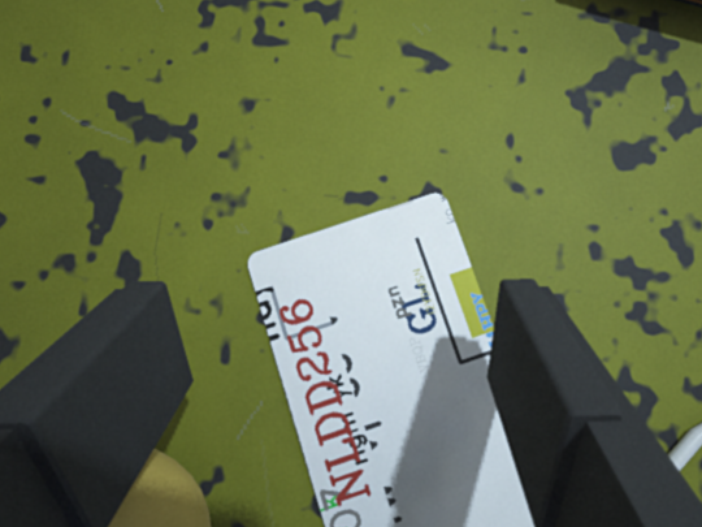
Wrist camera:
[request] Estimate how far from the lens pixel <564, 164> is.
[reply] 11.0 cm.
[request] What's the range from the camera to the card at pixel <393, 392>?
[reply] 10.4 cm.
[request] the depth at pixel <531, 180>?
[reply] 11.1 cm.
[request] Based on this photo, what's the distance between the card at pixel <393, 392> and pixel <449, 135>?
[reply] 6.9 cm.
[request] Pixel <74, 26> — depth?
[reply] 13.5 cm.
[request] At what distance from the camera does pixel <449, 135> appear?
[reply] 11.6 cm.
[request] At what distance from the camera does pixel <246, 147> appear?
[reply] 12.2 cm.
